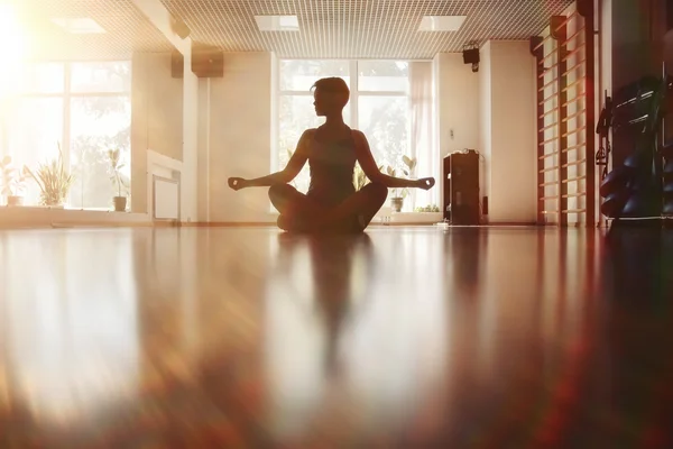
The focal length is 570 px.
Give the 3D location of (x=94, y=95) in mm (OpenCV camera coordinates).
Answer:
(-4386, -2330, 10430)

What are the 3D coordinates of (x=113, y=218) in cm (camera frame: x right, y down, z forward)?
(-273, -8, 705)

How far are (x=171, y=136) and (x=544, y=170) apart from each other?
573cm

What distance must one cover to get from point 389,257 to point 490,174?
879 cm

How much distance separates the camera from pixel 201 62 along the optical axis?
9797mm

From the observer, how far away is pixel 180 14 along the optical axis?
823cm

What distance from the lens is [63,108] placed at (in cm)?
1044

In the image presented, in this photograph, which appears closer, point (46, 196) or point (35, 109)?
point (46, 196)

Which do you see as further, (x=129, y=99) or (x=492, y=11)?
(x=129, y=99)

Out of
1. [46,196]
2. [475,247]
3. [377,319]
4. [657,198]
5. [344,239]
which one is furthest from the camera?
[46,196]

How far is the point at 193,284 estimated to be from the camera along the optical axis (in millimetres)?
584

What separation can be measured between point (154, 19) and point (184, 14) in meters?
0.50

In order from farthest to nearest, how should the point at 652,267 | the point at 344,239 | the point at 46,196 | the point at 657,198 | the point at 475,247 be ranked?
the point at 46,196 → the point at 657,198 → the point at 344,239 → the point at 475,247 → the point at 652,267

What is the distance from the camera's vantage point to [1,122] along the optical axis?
838cm

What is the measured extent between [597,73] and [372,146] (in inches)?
182

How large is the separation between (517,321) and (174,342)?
18 cm

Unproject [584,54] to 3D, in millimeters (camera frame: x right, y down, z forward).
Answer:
(2982, -2040, 6898)

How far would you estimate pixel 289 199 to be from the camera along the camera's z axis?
8.57 feet

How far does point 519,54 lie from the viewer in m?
9.47

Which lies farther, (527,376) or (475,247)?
(475,247)

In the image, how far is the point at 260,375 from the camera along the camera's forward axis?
209 mm

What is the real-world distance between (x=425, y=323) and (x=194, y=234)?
2.98m

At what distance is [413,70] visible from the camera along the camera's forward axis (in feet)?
34.7
